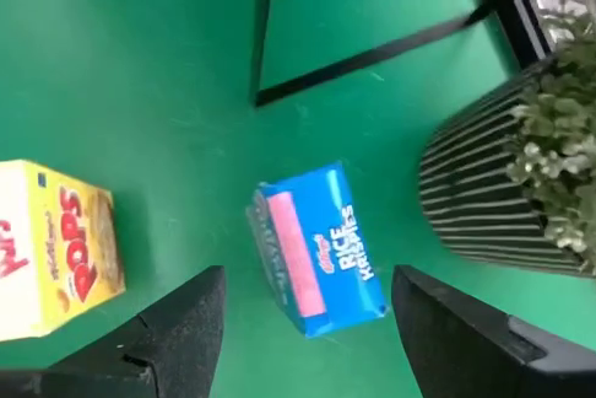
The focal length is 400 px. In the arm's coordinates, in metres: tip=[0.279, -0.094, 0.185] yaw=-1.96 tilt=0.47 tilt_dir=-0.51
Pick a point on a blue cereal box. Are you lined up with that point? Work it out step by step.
Blue cereal box: at (313, 265)
Where the gripper would land: (295, 276)
Error right in the image ≈ 0.008 m
Error up in the image ≈ 0.005 m
Image right, in the arm's axes = (cos(yaw), sin(yaw)) = (cos(-1.96), sin(-1.96)) = (-0.379, -0.925)
Image up, in the arm's axes = (-sin(yaw), cos(yaw)) = (0.925, -0.379)
Move = error right × image right + error up × image up = 0.008 × (-0.379, -0.925) + 0.005 × (0.925, -0.379) = (0.002, -0.009) m
Goal = tip + move = (0.279, -0.094) + (0.002, -0.009) = (0.281, -0.103) m
Distance to move = √(0.002² + (-0.009)²) = 0.009 m
Lined up (within 0.02 m)? 0.009 < 0.02, so yes
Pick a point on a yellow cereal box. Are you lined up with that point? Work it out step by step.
Yellow cereal box: at (20, 265)
Where the gripper would land: (295, 276)
Error right in the image ≈ -0.115 m
Error up in the image ≈ 0.004 m
Image right, in the arm's axes = (cos(yaw), sin(yaw)) = (cos(-1.96), sin(-1.96)) = (-0.379, -0.925)
Image up, in the arm's axes = (-sin(yaw), cos(yaw)) = (0.925, -0.379)
Move = error right × image right + error up × image up = -0.115 × (-0.379, -0.925) + 0.004 × (0.925, -0.379) = (0.047, 0.105) m
Goal = tip + move = (0.279, -0.094) + (0.047, 0.105) = (0.326, 0.011) m
Distance to move = √(0.047² + 0.105²) = 0.115 m
Lined up (within 0.02 m)? 0.115 ≥ 0.02, so no
